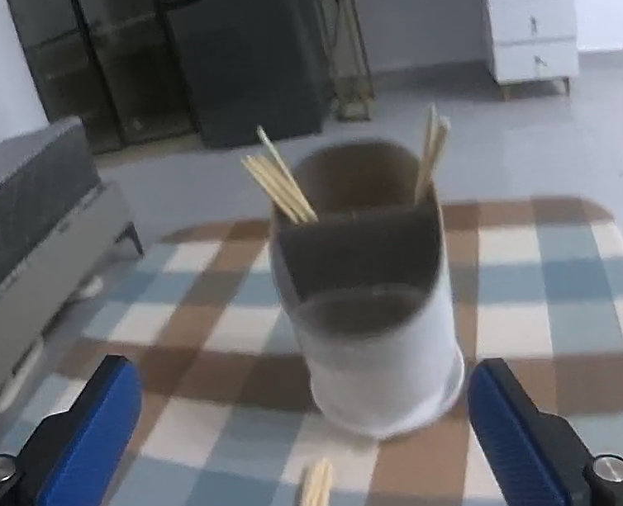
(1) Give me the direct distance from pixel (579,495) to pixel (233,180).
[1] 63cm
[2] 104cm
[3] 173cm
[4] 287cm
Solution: 3
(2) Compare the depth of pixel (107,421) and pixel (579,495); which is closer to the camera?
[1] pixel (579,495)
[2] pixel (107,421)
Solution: 1
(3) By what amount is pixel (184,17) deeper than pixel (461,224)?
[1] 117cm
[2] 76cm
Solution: 1
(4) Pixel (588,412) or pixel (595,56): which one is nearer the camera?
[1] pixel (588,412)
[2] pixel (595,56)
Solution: 1
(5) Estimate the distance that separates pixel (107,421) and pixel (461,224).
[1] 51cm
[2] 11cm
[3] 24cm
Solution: 1
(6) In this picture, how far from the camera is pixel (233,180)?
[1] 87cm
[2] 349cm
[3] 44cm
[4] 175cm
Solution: 4
